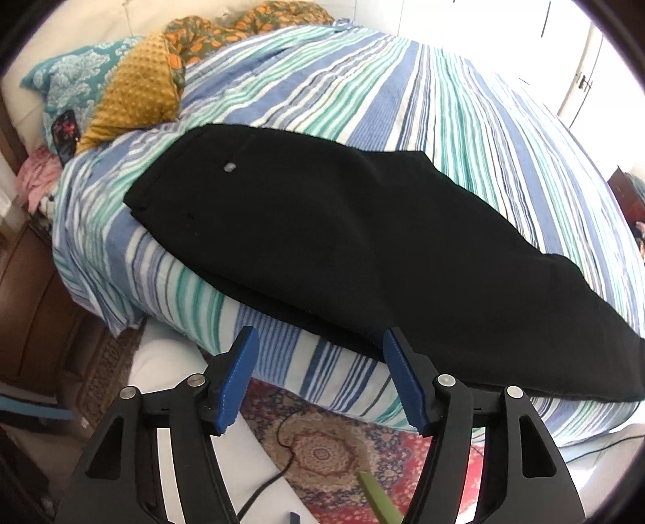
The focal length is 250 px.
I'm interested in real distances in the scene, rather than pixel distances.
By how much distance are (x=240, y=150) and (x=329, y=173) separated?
0.301 ft

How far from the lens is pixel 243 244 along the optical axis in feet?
0.588

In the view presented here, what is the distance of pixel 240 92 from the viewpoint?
372 millimetres

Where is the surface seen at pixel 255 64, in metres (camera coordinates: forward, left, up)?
(0.433, 0.153, 0.478)

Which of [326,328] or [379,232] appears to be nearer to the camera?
[326,328]

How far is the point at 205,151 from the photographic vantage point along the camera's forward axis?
216mm

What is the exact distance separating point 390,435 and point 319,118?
0.666 m

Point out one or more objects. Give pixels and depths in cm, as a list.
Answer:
- pants (363,242): 19.5 cm
- bed (403,101): 37.8 cm

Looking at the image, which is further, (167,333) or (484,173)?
(484,173)

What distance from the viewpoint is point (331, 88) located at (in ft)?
1.236

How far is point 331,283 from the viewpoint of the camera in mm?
174

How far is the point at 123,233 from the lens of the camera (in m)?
0.199

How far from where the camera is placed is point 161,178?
0.198 metres

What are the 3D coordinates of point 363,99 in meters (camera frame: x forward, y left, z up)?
(0.364, -0.076, 0.294)

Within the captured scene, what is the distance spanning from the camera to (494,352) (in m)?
0.150

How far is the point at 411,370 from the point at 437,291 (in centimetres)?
11.5

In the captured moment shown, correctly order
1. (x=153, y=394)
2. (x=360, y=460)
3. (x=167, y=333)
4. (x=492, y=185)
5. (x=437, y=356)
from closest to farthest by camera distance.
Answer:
(x=153, y=394), (x=437, y=356), (x=167, y=333), (x=492, y=185), (x=360, y=460)

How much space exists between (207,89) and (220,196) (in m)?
0.393
